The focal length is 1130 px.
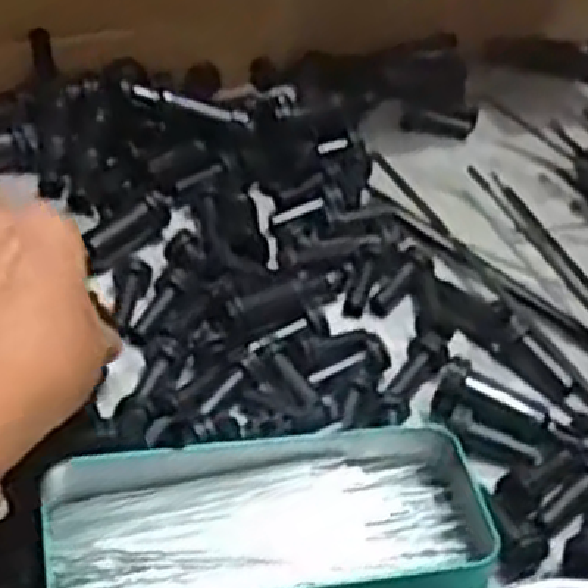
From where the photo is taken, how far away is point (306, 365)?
47.7cm

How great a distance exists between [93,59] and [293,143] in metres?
0.125

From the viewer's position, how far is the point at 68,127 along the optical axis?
23.31 inches

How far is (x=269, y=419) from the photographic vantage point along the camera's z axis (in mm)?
448

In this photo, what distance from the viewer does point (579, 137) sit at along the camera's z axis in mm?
611

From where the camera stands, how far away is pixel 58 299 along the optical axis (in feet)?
1.199

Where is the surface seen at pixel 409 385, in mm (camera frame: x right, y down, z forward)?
(50, 40, 486)

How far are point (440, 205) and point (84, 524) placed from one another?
0.292 metres

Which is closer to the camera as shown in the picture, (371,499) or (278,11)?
(371,499)

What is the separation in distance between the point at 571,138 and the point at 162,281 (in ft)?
0.810

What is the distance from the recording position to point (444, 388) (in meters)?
0.463

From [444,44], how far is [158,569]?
42.0 centimetres

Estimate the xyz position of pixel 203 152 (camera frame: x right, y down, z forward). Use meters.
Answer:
(-0.048, -0.074, 0.594)

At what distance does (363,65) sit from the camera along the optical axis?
681mm

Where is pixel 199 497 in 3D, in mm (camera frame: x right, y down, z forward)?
(-34, 73, 400)

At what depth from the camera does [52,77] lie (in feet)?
2.006

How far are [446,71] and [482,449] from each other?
0.286 meters

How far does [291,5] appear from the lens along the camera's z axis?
0.673 meters

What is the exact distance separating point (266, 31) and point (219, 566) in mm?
382

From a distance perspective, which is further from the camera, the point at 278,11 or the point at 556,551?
the point at 278,11
